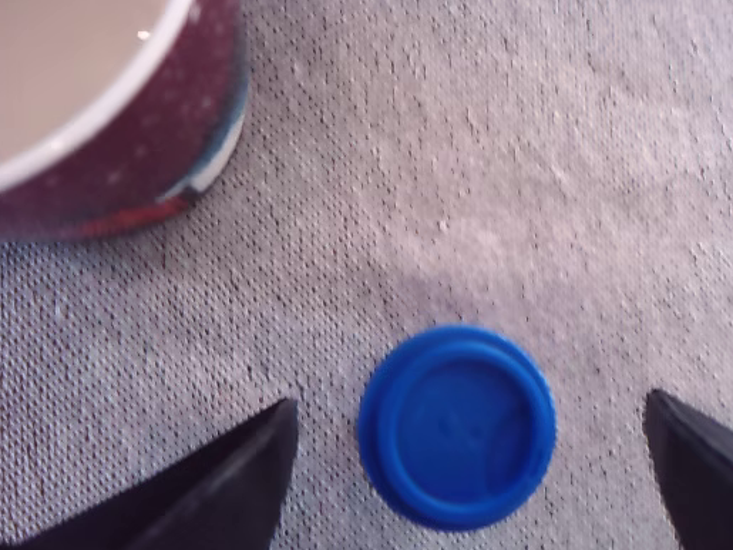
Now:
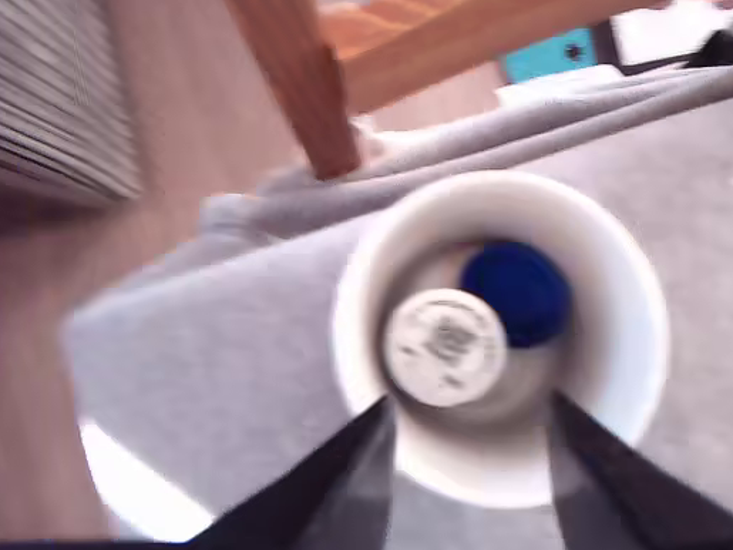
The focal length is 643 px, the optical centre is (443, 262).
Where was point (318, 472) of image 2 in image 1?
on the gripper
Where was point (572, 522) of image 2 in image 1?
on the gripper
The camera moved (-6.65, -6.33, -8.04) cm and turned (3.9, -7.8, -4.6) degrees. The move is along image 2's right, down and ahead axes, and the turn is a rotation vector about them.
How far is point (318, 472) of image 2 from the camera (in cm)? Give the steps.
Match in image 1: it moves with the camera, so can't triangulate
Depth by eye ≈ 9.7 cm
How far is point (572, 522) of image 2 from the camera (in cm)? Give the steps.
Match in image 1: it moves with the camera, so can't triangulate
Depth by eye ≈ 10.8 cm
